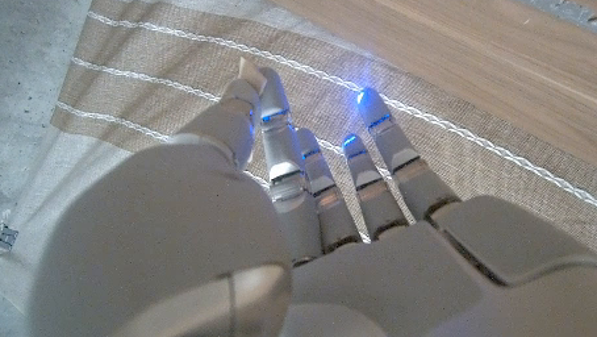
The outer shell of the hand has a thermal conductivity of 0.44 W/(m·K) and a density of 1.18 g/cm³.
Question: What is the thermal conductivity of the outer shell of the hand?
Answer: 0.44 W/(m·K)

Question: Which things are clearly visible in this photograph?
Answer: A grey robotic hand, a small beige piece held in its fingertips, brown fabric with white stripes, and a wood-grained surface are visible.

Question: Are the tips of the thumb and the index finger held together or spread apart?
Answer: Held together

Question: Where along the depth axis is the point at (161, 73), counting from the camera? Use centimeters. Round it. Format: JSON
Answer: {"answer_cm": 65}

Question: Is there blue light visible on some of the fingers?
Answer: Yes, blue light is visible on some of the fingers.

